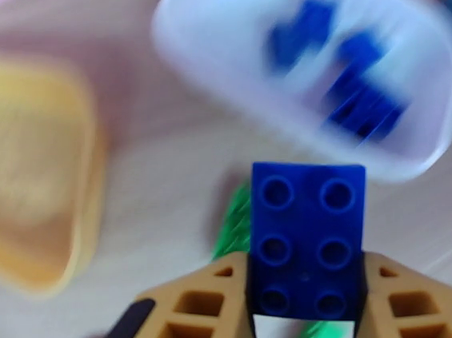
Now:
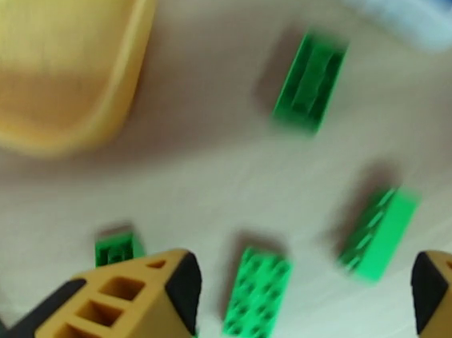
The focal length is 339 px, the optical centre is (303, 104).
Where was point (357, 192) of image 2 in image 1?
hidden
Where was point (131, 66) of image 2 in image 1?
[87, 229]
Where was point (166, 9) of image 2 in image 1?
[115, 155]
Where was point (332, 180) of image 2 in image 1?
hidden
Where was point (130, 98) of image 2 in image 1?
[93, 244]
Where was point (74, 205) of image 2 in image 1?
[63, 317]
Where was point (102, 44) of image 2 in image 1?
[65, 187]
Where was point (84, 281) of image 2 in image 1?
on the gripper
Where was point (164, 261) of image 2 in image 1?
on the gripper
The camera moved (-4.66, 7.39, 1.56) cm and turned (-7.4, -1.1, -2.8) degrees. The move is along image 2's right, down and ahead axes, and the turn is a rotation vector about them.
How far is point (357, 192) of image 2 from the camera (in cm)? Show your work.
Same point in image 1: hidden, so can't triangulate
Depth by eye ≈ 22.9 cm
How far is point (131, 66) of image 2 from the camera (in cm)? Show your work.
Same point in image 1: (87, 229)
Lens distortion: too large to triangulate
Depth by eye ≈ 17.1 cm
